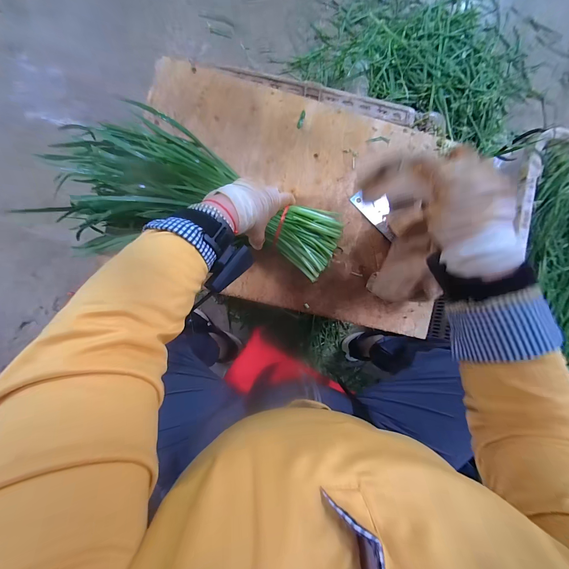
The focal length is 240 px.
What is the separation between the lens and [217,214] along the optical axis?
27.4 centimetres

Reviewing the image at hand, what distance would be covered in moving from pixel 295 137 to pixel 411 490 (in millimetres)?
524

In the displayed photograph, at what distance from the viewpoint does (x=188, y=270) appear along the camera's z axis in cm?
23.4

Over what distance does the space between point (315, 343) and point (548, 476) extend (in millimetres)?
605

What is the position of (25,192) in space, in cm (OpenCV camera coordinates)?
(-82.0, -29.0, 77.5)

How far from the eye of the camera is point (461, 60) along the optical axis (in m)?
0.63

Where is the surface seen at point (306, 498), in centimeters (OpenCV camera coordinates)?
(1.4, 13.5, 15.5)

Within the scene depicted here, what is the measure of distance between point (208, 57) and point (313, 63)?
35.9 centimetres

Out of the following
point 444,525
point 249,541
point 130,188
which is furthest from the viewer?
point 130,188

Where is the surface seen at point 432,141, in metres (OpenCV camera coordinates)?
(0.296, -0.284, 0.487)

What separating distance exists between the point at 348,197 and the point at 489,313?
0.990ft

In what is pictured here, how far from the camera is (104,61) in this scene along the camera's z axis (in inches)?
31.26

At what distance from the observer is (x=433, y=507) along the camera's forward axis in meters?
0.17

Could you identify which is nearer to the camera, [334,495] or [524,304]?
[334,495]

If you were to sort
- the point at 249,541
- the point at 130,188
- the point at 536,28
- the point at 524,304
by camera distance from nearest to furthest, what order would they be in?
the point at 249,541
the point at 524,304
the point at 130,188
the point at 536,28

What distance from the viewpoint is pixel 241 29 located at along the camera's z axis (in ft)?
2.77

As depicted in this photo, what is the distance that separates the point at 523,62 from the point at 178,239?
1450 mm

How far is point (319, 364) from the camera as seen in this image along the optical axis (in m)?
0.80

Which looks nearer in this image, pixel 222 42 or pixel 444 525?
pixel 444 525

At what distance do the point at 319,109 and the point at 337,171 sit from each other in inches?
5.06

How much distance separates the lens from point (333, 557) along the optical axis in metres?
0.14

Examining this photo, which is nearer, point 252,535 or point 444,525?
point 252,535

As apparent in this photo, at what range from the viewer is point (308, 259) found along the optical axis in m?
0.39
